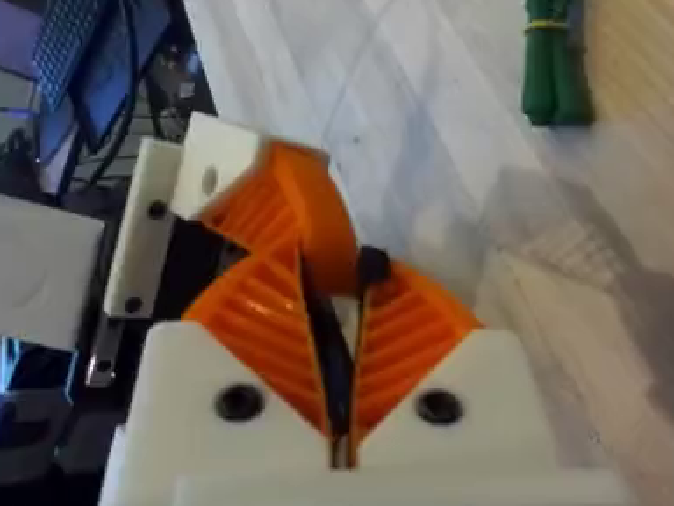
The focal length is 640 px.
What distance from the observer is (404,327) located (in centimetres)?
16.8

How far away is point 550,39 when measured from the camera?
0.975ft

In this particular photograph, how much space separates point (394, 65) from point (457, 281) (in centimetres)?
15.3

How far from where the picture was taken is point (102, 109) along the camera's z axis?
1.042 metres

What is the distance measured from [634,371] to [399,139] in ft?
0.667

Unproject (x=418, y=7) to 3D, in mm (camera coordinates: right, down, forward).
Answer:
(52, -156, 403)

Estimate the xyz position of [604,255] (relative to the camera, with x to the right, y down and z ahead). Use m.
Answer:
(0.121, 0.001, 0.293)

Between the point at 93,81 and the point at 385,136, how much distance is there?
0.782m

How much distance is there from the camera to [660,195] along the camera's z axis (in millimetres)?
273

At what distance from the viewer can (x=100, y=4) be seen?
950 millimetres

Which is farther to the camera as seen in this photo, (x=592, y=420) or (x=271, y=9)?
(x=271, y=9)

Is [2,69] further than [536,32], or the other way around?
[2,69]

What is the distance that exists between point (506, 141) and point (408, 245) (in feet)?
0.310

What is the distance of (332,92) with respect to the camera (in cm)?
48.1

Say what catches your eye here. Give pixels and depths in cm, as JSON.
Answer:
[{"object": "slim dark-green bundle-shaped toy vegetable", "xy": [553, 21], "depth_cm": 29.8}]

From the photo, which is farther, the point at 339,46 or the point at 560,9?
the point at 339,46

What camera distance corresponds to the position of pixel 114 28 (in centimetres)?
95.9

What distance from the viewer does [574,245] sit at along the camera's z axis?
306mm
